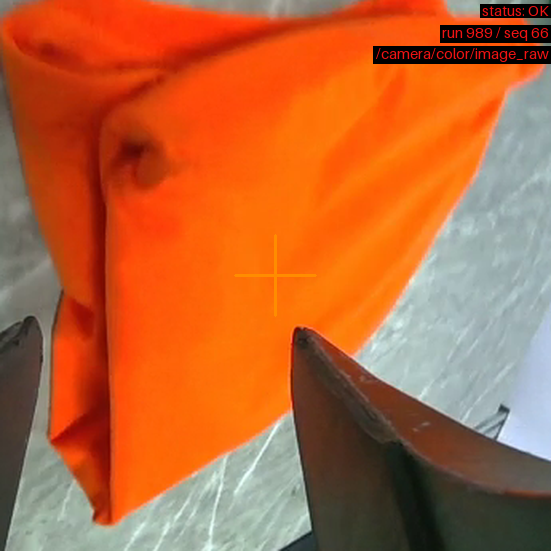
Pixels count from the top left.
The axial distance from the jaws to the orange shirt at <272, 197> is 9 cm.
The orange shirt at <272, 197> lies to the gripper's right.
